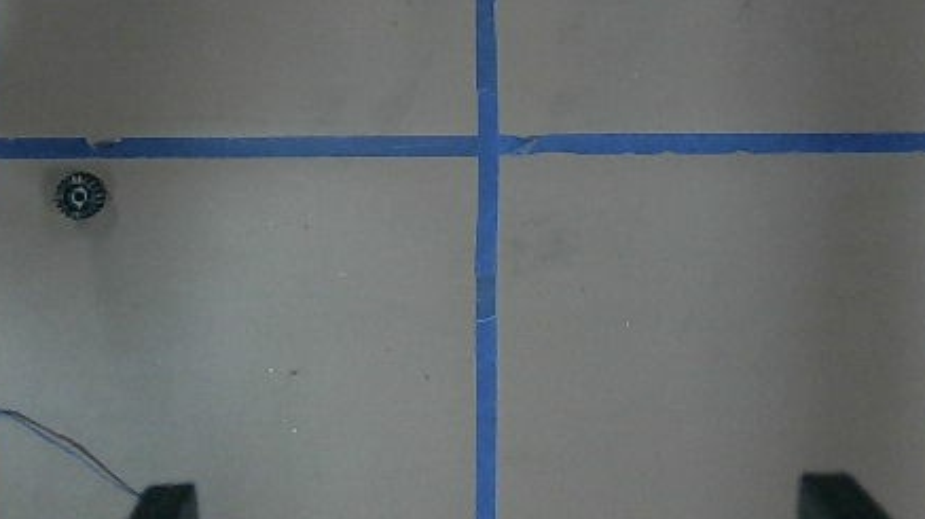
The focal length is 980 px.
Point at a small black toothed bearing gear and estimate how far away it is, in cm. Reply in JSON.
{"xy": [79, 198], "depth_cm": 46.5}
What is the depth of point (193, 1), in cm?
46.4
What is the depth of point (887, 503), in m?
0.491
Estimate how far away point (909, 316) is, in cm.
48.4
